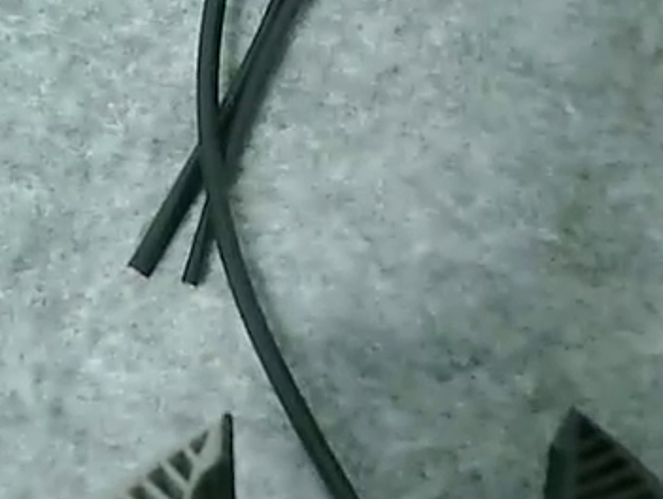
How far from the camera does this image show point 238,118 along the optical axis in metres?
0.173

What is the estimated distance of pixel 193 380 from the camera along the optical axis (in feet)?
0.537

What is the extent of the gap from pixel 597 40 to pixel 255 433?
0.339ft

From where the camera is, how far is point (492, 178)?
16.9 cm

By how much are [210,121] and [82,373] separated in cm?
5.5

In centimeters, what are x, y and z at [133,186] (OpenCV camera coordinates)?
(-4.0, -1.3, 17.4)

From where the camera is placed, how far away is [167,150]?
0.576ft

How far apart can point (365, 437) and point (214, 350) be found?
3.4cm

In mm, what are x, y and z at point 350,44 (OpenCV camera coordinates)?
(4, -42, 178)

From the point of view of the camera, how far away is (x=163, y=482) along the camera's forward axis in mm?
107

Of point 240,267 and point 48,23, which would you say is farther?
point 48,23

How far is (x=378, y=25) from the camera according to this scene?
179 mm

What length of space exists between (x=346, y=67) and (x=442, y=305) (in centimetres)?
5.3

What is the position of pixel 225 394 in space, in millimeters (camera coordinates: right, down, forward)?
(-20, 28, 163)

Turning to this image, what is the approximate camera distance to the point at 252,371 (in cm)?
16.4

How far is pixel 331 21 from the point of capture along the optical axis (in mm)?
180

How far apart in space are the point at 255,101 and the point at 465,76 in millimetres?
43

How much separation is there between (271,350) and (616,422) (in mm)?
65

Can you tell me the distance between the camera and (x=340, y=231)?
16.9cm

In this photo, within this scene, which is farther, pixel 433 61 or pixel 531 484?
pixel 433 61

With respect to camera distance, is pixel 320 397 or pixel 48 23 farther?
pixel 48 23
